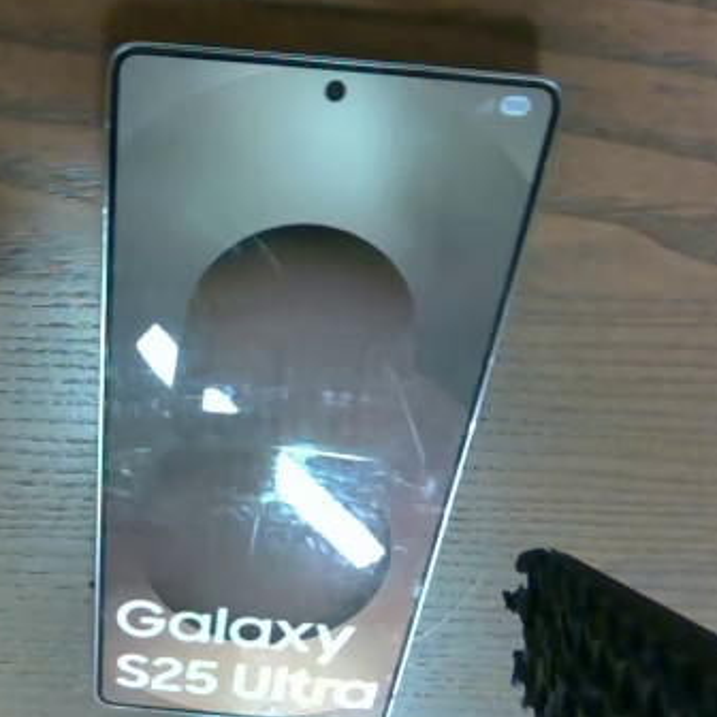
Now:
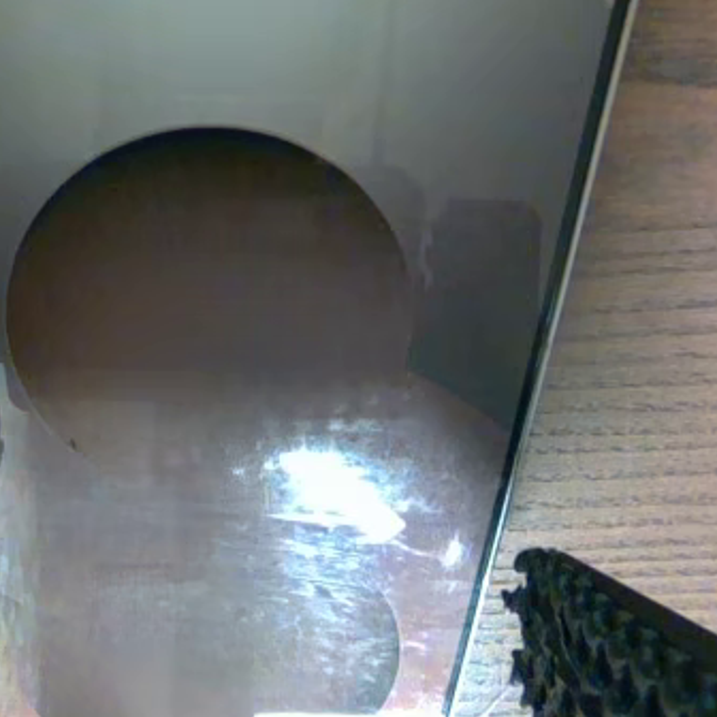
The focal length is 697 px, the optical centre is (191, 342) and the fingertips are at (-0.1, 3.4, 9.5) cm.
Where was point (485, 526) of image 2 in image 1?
[450, 471]
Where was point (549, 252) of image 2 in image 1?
[496, 307]
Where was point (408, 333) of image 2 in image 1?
[411, 349]
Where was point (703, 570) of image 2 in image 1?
[593, 523]
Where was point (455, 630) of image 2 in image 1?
[427, 540]
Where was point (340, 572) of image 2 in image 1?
[358, 494]
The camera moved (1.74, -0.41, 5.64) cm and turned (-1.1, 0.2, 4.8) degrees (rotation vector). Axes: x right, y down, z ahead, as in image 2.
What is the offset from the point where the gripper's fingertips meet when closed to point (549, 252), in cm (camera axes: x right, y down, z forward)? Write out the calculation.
In image 1: (496, 307)
Lens distortion: small
Without the rotation = (496, 307) rotated by (1.1, -0.2, -4.8) degrees = (489, 268)
Shift in x = 489 - 549 = -60 px
Pixels from centre = 489 - 191 = 298 px
Depth = (focal length * move right - pixels from centre * move ahead) / shift = (697 * 1.74 - 298 * 5.64) / (-60) = (1212.78 - 1680.72) / (-60) = -467.94 / (-60) = 7.8 cm
Right of the camera = (x - centre x) * depth / focal length = (549 - 191) * 7.8 / 697 = 4.0 cm
Down from the camera = (y - centre y) * depth / focal length = (252 - 342) * 7.8 / 697 = -1.0 cm
From the fingertips = (right, down, depth) - fingertips = (4.0, -1.0, 7.8) - (-0.1, 3.4, 9.5) = (4.1, -4.4, -1.7) cm
Would closing now pinch that exact spot? no
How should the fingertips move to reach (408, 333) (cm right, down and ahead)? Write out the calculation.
In image 1: (411, 349)
Lens distortion: small
Without the rotation = (411, 349) rotated by (1.1, -0.2, -4.8) degrees = (408, 317)
Shift in y = 317 - 333 = -16 px
Pixels from centre = 317 - 342 = -25 px
Depth = (focal length * move down - pixels from centre * move ahead) / shift = (697 * (-0.41) - (-25) * 5.64) / (-16) = (-285.77 - (-141)) / (-16) = -144.77 / (-16) = 9.0 cm
Right of the camera = (x - centre x) * depth / focal length = (408 - 191) * 9.0 / 697 = 2.8 cm
Down from the camera = (y - centre y) * depth / focal length = (333 - 342) * 9.0 / 697 = -0.1 cm
From the fingertips = (right, down, depth) - fingertips = (2.8, -0.1, 9.0) - (-0.1, 3.4, 9.5) = (2.9, -3.5, -0.5) cm
Would closing now pinch that exact spot? no
